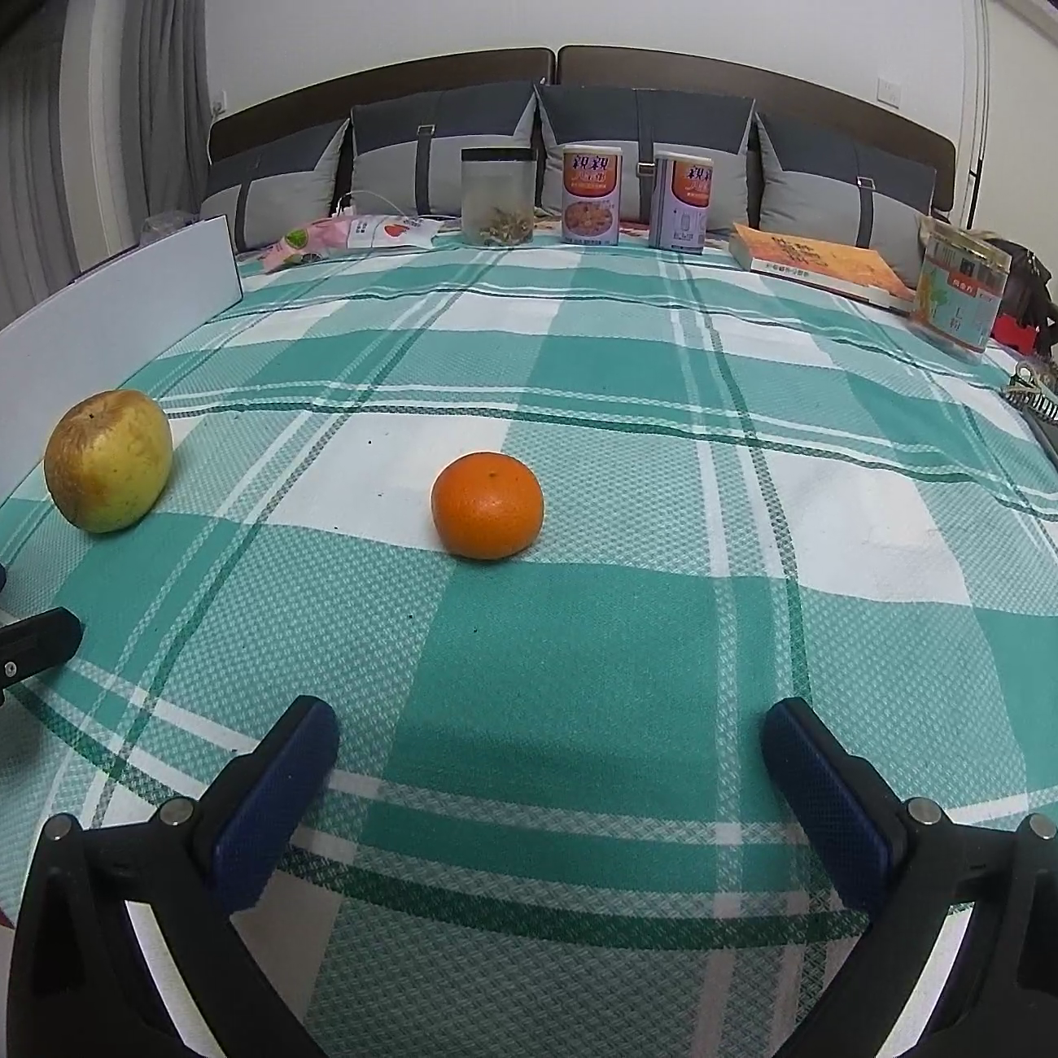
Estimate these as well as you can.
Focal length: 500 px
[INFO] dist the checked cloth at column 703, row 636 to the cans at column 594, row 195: 19.6 inches
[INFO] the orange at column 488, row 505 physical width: 1.3 inches
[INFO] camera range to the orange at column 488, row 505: 5.2 inches
